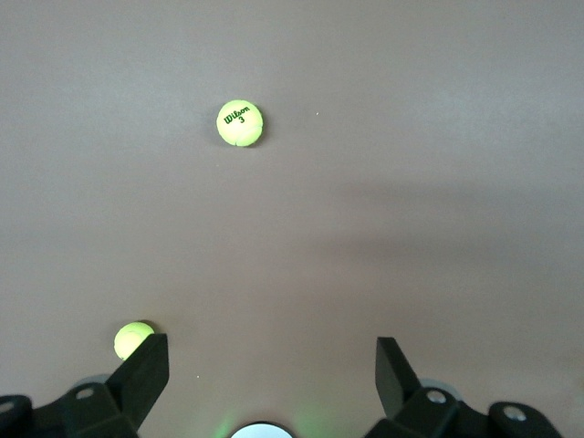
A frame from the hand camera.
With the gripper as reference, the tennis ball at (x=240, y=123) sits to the left.
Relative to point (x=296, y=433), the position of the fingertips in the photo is higher.
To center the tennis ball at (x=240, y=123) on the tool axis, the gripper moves 0.07 meters left and 0.17 meters up.
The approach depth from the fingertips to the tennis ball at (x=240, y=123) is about 0.36 meters.
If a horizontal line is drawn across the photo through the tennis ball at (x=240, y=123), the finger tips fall below it.
